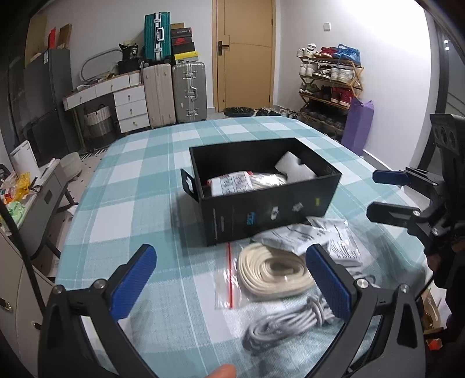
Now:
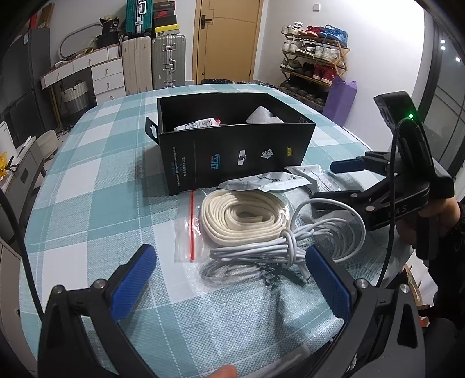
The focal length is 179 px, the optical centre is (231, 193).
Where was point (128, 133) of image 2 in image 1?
[159, 174]
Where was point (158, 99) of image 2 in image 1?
[191, 149]
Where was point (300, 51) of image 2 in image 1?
[317, 74]
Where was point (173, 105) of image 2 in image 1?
[206, 155]
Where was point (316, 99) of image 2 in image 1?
[336, 123]
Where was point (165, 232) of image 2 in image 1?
[205, 282]
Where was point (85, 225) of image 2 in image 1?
hidden
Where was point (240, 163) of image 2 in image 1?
[273, 218]
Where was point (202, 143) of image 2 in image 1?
[240, 205]
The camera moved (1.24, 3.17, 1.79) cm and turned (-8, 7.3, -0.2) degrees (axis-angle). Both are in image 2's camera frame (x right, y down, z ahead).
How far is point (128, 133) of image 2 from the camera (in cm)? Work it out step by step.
In image 1: (159, 174)
Lens distortion: too large to triangulate
Depth by eye ≈ 27.4 cm
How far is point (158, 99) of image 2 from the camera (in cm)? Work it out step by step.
In image 1: (191, 149)
Lens distortion: too large to triangulate
Depth by eye ≈ 19.8 cm
